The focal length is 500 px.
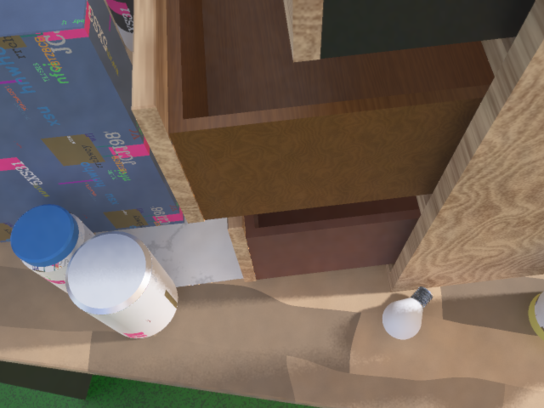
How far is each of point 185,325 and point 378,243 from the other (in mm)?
213

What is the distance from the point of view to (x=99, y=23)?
32.7 centimetres

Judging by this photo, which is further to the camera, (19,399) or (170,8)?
(19,399)

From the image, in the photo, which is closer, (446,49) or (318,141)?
(318,141)

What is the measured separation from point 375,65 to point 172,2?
0.186 m

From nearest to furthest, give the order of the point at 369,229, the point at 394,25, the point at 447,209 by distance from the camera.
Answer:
the point at 394,25
the point at 447,209
the point at 369,229

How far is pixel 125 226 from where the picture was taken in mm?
549

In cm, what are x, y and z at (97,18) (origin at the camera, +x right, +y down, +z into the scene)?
(-11.3, -12.0, 32.3)

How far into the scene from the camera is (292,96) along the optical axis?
0.408 m

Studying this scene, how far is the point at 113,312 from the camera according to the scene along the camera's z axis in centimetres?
40.7

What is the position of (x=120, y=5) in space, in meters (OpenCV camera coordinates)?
(-0.181, -0.236, 0.593)

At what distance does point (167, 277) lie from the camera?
1.594 feet

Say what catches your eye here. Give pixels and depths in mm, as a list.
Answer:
- bulb (406, 314): 464 mm
- can (121, 285): 413 mm

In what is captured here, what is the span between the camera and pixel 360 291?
0.514 m

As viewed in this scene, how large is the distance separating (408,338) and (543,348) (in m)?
0.134

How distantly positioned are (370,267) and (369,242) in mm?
86

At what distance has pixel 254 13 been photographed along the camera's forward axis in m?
0.451

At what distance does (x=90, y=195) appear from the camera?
478 millimetres
